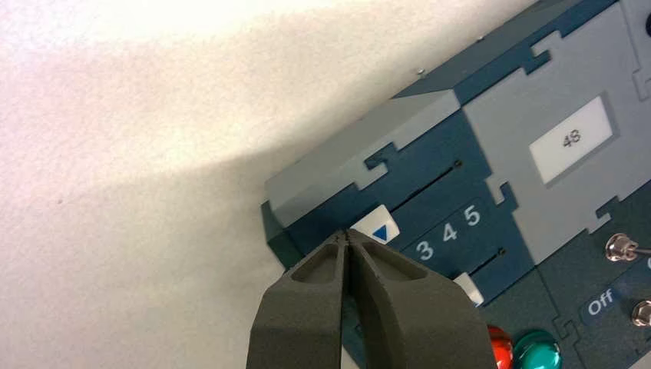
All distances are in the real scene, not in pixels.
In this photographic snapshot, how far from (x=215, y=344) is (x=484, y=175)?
0.215 m

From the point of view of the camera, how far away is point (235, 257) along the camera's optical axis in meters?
0.234

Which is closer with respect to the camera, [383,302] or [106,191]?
[383,302]

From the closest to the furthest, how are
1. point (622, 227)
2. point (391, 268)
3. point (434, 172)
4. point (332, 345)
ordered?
point (332, 345), point (391, 268), point (434, 172), point (622, 227)

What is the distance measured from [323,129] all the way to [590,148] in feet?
0.509

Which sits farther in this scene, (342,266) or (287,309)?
(342,266)

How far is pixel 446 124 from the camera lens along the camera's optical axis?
0.512ft

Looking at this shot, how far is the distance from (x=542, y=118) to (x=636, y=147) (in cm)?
6.6

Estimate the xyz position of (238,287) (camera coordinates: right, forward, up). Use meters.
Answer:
(-0.062, 0.238, -0.073)

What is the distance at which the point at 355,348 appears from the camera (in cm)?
16.5

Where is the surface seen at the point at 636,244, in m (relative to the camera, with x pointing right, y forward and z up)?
(0.174, 0.184, -0.033)

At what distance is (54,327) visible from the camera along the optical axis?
0.216m

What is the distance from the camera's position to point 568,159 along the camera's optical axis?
0.577 feet

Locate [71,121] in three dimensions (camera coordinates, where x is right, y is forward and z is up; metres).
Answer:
(-0.152, 0.198, 0.039)

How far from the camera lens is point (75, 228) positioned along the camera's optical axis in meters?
0.208

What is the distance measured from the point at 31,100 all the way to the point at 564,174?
30.3 cm

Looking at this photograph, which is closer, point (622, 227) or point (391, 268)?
point (391, 268)

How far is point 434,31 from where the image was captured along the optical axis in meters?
0.236

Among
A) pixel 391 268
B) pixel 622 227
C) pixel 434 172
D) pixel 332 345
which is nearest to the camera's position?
pixel 332 345

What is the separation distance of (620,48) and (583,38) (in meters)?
0.024

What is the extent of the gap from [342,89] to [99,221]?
0.181m

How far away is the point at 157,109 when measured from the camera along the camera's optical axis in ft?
0.678

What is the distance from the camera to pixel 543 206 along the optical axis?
0.177 m
